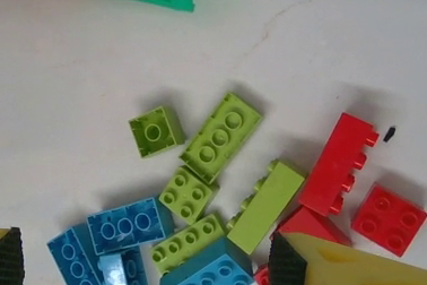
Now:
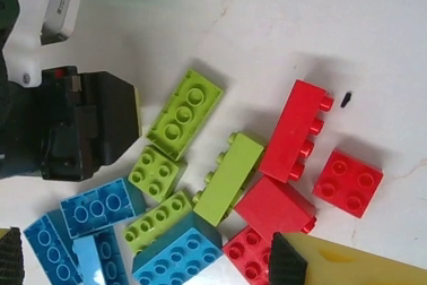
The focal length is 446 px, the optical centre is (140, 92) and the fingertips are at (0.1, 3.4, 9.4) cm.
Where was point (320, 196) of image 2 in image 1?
[360, 231]
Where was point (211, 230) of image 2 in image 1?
[243, 257]
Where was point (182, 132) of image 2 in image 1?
[217, 155]
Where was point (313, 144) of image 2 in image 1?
[354, 177]
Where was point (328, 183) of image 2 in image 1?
[369, 219]
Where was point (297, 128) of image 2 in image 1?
[341, 162]
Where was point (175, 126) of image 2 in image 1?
[210, 148]
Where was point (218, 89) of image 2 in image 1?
[257, 115]
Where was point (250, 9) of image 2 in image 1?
[293, 35]
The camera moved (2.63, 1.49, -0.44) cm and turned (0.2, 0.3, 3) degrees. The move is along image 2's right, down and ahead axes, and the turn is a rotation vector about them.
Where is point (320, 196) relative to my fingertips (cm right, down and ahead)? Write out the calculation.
Match in image 1: (360, 231)
Lens distortion: small
Without the rotation = (360, 231) rotated by (-0.2, -0.3, -3) degrees = (364, 221)
Disparity in x = 364 - 320 = 44 px
Pixels from centre = 364 - 140 = 224 px
Depth = (focal length * move right - pixels from centre * move ahead) / disparity = (446 * 2.63 - 224 * (-0.44)) / 44 = (1172.98 - (-98.56)) / 44 = 1271.54 / 44 = 28.9 cm
Right of the camera = (x - centre x) * depth / focal length = (320 - 140) * 28.9 / 446 = 11.7 cm
Down from the camera = (y - centre y) * depth / focal length = (196 - 92) * 28.9 / 446 = 6.7 cm
Offset = (right, down, depth) - fingertips = (11.7, 6.7, 28.9) - (0.1, 3.4, 9.4) = (11.6, 3.3, 19.5) cm
Between the fingers? no
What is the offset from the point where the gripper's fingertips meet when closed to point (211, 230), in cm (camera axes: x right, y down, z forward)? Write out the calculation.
Match in image 1: (243, 257)
Lens distortion: small
Without the rotation = (243, 257) rotated by (-0.2, -0.3, -3) degrees = (249, 253)
Disparity in x = 249 - 211 = 38 px
Pixels from centre = 249 - 140 = 109 px
Depth = (focal length * move right - pixels from centre * move ahead) / disparity = (446 * 2.63 - 109 * (-0.44)) / 38 = (1172.98 - (-47.96)) / 38 = 1220.94 / 38 = 32.1 cm
Right of the camera = (x - centre x) * depth / focal length = (211 - 140) * 32.1 / 446 = 5.1 cm
Down from the camera = (y - centre y) * depth / focal length = (230 - 92) * 32.1 / 446 = 9.9 cm
Offset = (right, down, depth) - fingertips = (5.1, 9.9, 32.1) - (0.1, 3.4, 9.4) = (5.0, 6.5, 22.7) cm
Between the fingers? no
